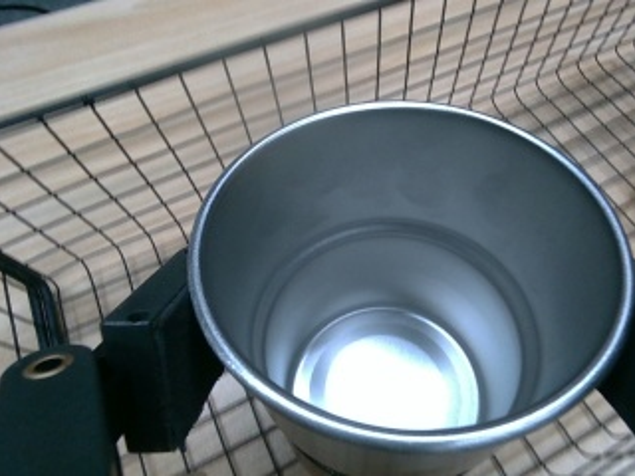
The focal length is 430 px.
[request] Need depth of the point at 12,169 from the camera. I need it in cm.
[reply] Its depth is about 21.0cm.
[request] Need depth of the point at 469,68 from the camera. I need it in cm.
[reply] Its depth is about 21.9cm.
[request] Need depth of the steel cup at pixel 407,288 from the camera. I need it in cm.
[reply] Its depth is about 12.7cm.
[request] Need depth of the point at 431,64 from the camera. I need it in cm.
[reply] Its depth is about 22.2cm.
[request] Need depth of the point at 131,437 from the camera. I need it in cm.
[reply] Its depth is about 7.1cm.
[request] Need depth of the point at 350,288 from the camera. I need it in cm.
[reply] Its depth is about 12.6cm.
